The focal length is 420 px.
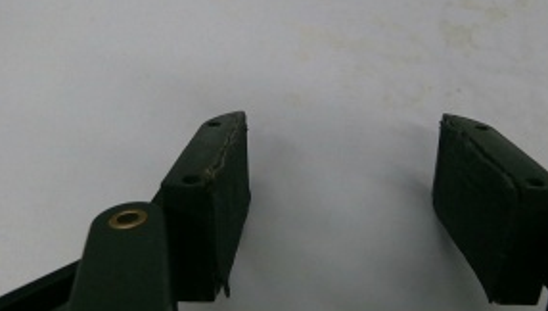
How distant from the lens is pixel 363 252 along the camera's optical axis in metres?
0.11

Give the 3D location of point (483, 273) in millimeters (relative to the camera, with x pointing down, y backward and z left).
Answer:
(22, -75, -39)

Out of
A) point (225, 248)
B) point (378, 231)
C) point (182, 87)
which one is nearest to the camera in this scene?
point (225, 248)

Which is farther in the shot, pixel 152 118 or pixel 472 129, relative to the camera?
pixel 152 118

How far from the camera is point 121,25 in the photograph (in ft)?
0.47

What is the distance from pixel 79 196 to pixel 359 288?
7.7cm

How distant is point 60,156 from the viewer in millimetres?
122

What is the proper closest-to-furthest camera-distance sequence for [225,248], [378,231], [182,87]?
1. [225,248]
2. [378,231]
3. [182,87]

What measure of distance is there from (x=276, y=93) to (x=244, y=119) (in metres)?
0.04

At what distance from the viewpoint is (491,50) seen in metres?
0.13

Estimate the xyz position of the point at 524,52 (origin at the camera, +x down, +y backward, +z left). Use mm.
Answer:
(-35, -133, -85)

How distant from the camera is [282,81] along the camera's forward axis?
0.430 feet

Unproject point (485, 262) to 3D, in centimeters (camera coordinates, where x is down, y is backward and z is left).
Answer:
(1.9, -7.4, -3.9)

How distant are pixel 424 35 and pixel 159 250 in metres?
0.12

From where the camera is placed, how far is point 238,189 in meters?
0.09

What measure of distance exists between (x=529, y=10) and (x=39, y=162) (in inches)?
6.63

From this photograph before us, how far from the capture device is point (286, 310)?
0.332ft

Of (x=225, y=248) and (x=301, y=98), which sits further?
(x=301, y=98)

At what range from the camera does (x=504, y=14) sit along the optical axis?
0.461 ft

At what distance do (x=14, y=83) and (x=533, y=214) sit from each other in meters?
0.14

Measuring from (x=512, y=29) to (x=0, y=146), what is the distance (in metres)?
0.17

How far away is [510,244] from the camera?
68 mm

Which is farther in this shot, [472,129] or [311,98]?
[311,98]
